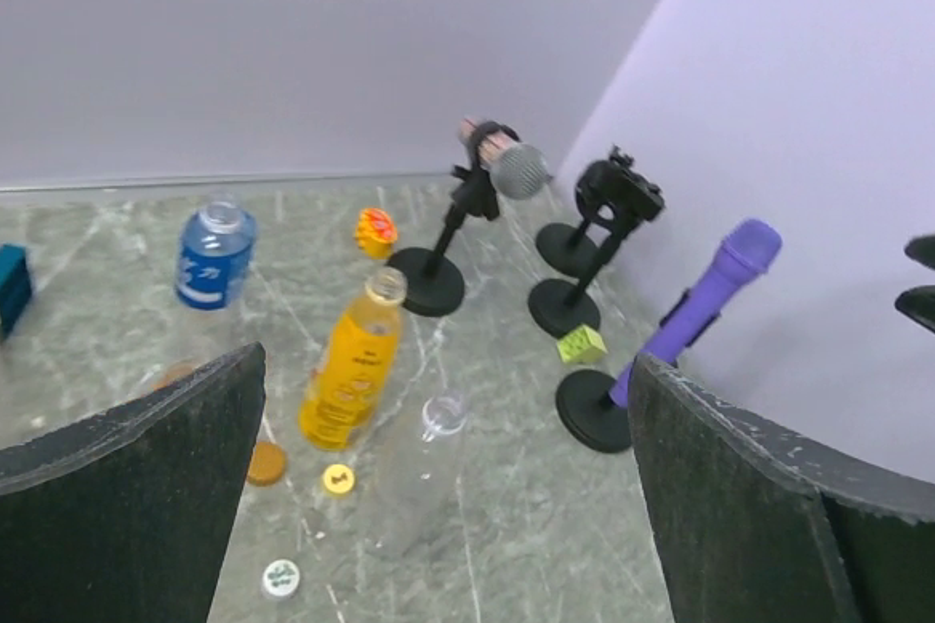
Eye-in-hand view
| L/R of the yellow bottle at (351,373) w.r.t. gripper | left |
| gripper advance to level with the yellow bottle at (351,373) | 7.8 inches |
